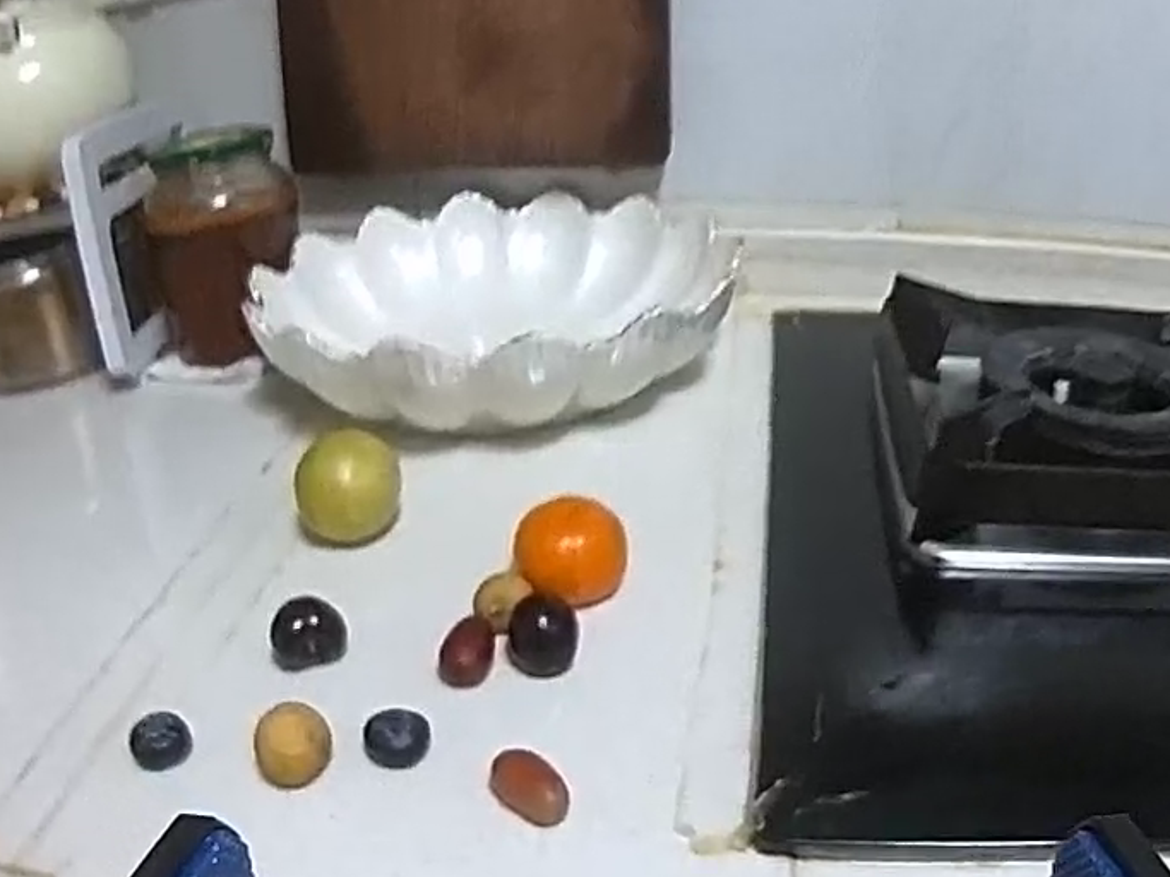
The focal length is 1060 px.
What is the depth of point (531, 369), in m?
0.482
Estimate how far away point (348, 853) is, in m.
0.305
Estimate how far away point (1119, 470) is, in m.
0.392
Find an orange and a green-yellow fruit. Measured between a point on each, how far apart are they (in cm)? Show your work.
Orange: at (573, 540), depth: about 39.9 cm
Green-yellow fruit: at (345, 487), depth: about 43.5 cm
Difference across the image: about 10.2 cm
Depth difference = 43.5 - 39.9 = 3.6 cm
Total distance = sqrt(difference across the image^2 + depth difference^2) = sqrt(10.2^2 + 3.6^2) = 10.8 cm
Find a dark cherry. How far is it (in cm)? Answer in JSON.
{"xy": [307, 634], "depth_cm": 37.5}
